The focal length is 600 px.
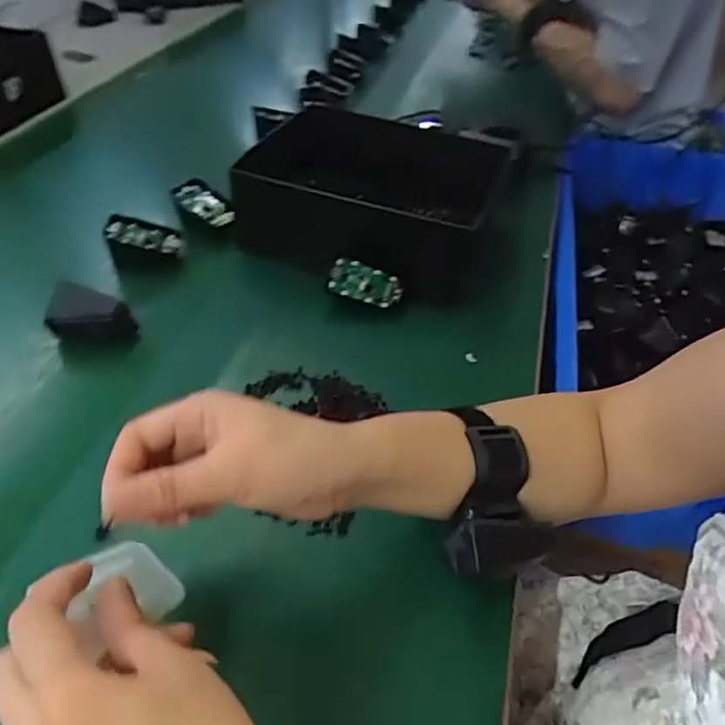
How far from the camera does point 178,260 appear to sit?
1.887ft

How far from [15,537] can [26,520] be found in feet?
0.042

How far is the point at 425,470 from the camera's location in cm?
32.2

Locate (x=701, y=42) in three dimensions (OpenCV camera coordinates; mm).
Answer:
(433, -410, 767)

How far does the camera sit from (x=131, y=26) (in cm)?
95.8

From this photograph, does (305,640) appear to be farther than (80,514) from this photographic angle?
No

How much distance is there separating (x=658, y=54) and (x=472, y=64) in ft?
1.009

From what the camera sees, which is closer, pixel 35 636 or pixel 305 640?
pixel 35 636

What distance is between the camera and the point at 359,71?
96.2 centimetres

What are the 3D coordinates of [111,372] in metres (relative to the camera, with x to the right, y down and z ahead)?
(-0.212, 0.008, 0.507)

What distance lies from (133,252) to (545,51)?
1.765 ft

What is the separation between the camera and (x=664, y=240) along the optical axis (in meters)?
0.840

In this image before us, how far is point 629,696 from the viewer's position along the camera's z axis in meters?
0.352

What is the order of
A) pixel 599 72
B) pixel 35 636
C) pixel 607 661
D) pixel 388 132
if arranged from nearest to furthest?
pixel 35 636
pixel 607 661
pixel 388 132
pixel 599 72

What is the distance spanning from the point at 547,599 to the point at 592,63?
0.603 m

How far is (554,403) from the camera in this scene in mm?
381

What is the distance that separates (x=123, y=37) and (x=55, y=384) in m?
0.765

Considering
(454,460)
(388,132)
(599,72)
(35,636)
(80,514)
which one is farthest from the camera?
(599,72)

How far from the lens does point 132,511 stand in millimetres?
265

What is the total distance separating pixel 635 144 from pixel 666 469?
2.177 ft

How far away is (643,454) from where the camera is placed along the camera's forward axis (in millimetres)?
359

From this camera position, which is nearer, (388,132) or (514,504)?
(514,504)

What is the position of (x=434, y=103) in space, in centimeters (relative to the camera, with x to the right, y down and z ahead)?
(10.6, -38.2, 88.3)
